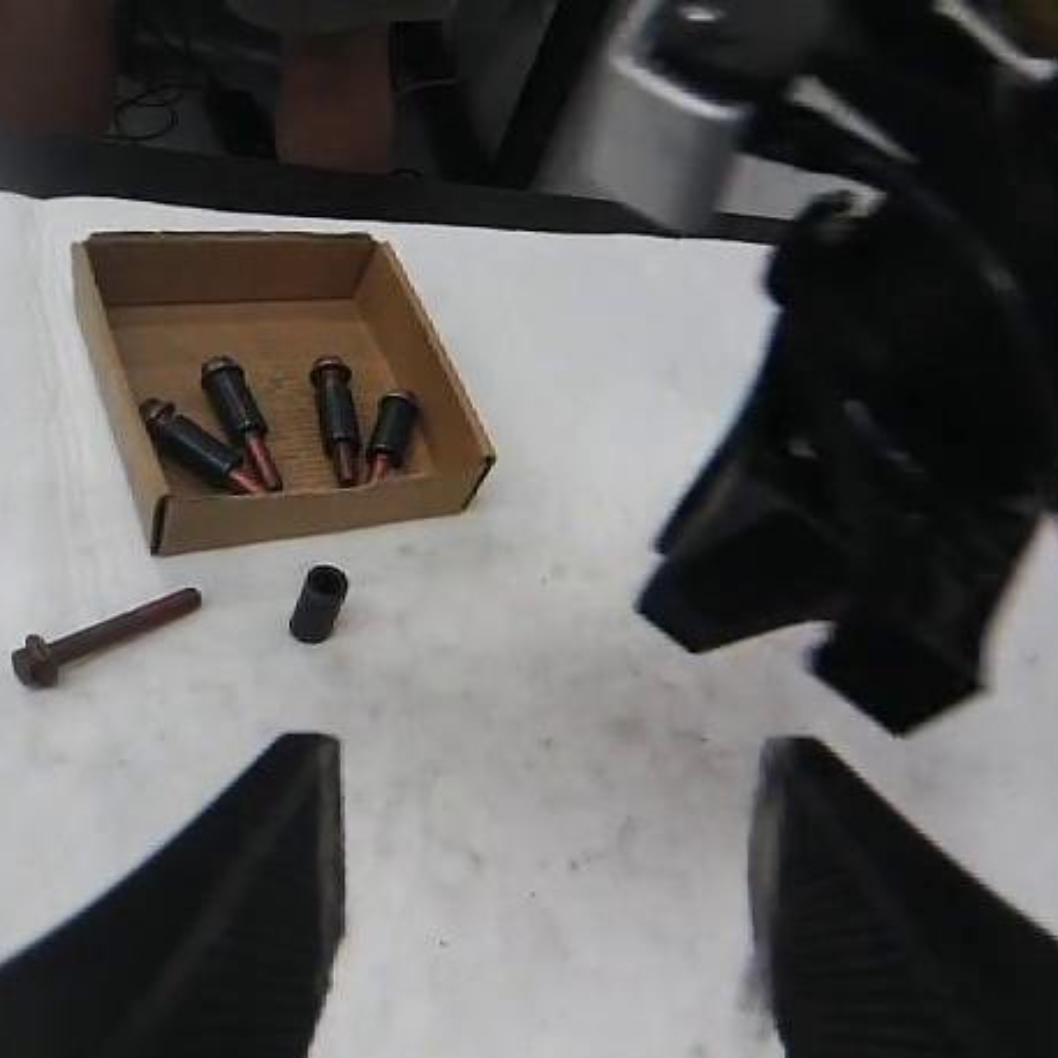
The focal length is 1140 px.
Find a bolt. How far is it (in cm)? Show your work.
Location: (38, 660)
Edges: (16, 668), (184, 617)
Size in pixels = √((184 − 16)² + (668 − 617)²) = 176 px
True size ≈ 6.7 cm
Distance from the camera = focal length × true size / size in pixels = 1140 × 6.7 / 176 = 43.4 cm
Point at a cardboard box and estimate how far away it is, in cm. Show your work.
Location: (167, 302)
Edges: (104, 399), (443, 351)
Size in pixels = √((443 − 104)² + (399 − 351)²) = 342 px
True size ≈ 15.8 cm
Distance from the camera = focal length × true size / size in pixels = 1140 × 15.8 / 342 = 52.7 cm
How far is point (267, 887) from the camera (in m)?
0.089
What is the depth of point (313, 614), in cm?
46.2
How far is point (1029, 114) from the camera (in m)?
0.194
